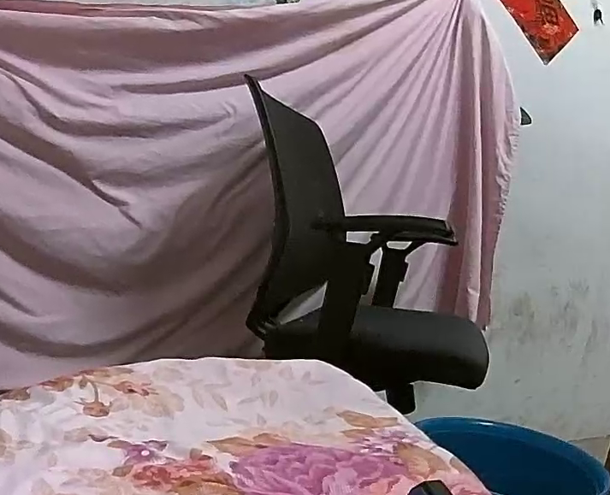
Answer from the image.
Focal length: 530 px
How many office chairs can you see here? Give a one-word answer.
One

does the camera sit more than 300 cm from the pink sheet at x=143, y=185
no

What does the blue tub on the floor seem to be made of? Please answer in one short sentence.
It seems to be made of plastic.

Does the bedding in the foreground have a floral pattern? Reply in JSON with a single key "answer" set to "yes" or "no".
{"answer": "yes"}

how far away is the pink sheet at x=143, y=185 from pixel x=583, y=246
Report lengths in cm. Roughly is fine.
approximately 157 cm

What's the depth to pixel x=494, y=144, in cm? Roughly is fine.
approximately 147 cm

